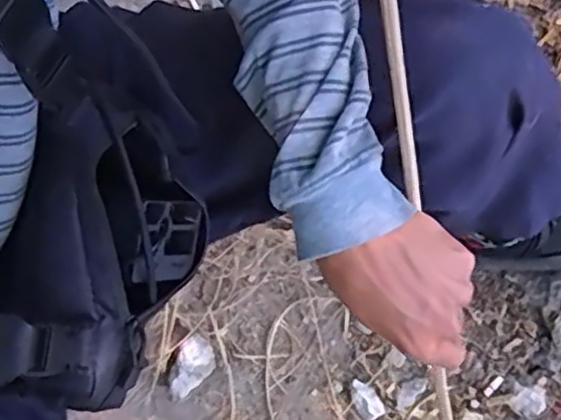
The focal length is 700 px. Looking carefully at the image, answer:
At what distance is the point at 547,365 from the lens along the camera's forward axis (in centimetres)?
92.1

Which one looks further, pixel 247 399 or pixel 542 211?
pixel 247 399

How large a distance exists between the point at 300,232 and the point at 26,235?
0.20 meters

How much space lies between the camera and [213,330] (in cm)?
93.5

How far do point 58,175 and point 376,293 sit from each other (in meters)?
0.22

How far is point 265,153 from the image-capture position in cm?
61.3

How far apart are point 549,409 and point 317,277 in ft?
1.12

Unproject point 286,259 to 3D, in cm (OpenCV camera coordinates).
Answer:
(0.8, 6.9, 96.4)

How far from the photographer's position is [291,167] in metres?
0.42

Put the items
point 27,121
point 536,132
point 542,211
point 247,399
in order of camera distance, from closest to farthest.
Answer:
1. point 27,121
2. point 536,132
3. point 542,211
4. point 247,399

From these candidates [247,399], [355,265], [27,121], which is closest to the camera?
[355,265]

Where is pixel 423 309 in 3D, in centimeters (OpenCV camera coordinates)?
(8.7, 6.1, 42.8)

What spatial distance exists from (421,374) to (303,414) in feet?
0.54

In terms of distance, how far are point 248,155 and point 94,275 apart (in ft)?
0.64

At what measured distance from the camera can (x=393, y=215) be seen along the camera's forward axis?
41.9 cm

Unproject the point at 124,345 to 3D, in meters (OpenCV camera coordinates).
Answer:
(-0.111, 0.096, 0.493)

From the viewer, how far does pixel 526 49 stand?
46.7 cm

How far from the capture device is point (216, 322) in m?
0.94

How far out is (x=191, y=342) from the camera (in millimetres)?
908

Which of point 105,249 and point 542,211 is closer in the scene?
point 105,249

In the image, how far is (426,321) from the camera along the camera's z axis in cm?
43.1

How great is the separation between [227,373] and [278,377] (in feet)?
0.23
